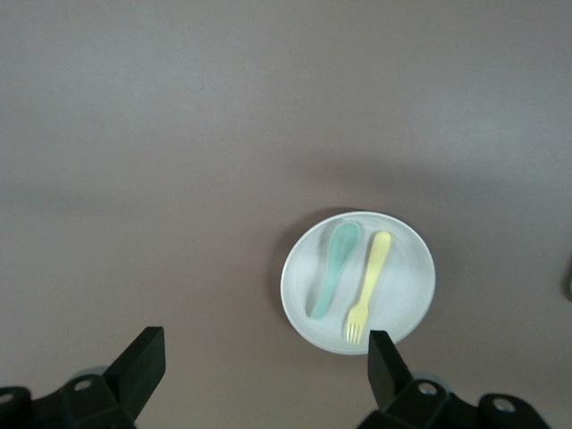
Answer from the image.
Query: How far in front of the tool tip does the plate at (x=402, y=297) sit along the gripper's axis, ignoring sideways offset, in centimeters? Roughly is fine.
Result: About 31 centimeters, forward only.
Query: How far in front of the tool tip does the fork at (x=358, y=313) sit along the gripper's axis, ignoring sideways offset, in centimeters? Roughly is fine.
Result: About 30 centimeters, forward only.
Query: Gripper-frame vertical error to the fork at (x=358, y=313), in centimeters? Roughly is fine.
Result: For the arm to point straight at the fork at (x=358, y=313), its up/down shift in the gripper's own frame is 10 centimeters down.
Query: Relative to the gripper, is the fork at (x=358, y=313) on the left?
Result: nope
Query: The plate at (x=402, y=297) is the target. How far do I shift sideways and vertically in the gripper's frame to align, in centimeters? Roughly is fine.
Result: Move the gripper 17 centimeters right and 7 centimeters down.
